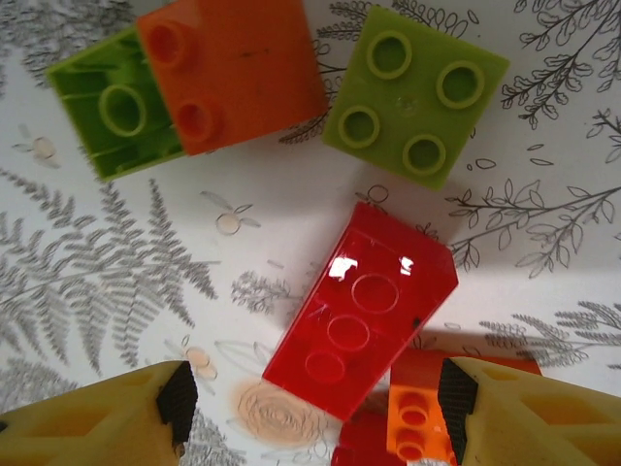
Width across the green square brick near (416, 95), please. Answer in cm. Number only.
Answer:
3.0
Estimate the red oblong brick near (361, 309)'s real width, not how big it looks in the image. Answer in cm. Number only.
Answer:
3.1
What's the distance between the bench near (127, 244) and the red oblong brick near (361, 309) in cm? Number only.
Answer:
9.5
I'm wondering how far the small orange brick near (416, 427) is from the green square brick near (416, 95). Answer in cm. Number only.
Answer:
9.8
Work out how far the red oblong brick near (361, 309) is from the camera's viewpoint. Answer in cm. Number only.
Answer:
10.5
